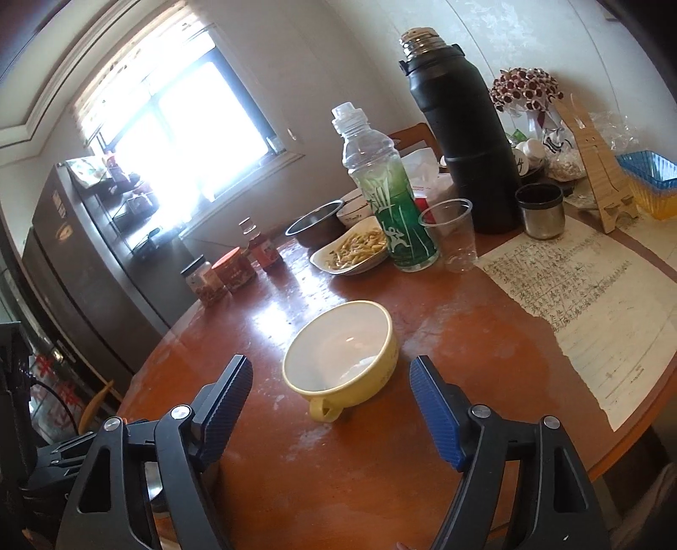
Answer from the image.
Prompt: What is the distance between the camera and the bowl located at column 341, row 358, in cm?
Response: 27

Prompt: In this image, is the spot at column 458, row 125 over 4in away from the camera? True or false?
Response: True.

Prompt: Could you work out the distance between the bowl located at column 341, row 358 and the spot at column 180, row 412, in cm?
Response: 21

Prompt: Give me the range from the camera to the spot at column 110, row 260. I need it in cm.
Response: 85

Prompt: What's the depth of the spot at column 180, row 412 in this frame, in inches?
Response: 3

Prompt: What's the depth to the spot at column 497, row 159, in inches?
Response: 10

